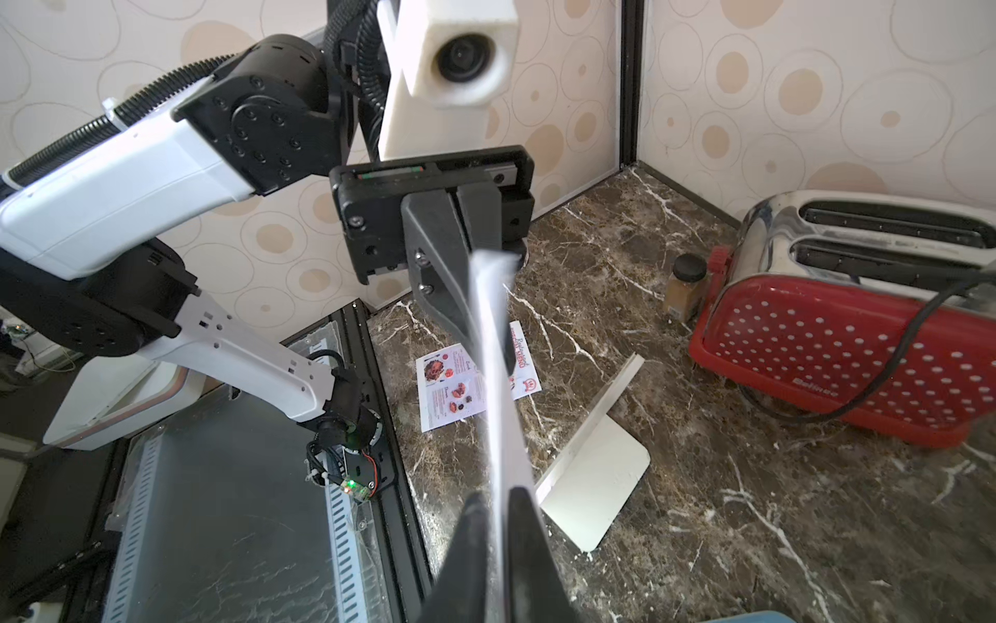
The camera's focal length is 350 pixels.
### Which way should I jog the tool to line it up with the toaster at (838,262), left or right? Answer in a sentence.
The toaster at (838,262) lies to the gripper's right.

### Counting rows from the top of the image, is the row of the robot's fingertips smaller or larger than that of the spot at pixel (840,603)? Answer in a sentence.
The row number is smaller for the robot's fingertips.

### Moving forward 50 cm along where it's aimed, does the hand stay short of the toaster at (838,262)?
No

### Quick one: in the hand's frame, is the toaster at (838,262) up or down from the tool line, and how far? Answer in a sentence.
Move 3.1 cm down.

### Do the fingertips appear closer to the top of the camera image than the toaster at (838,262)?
No.

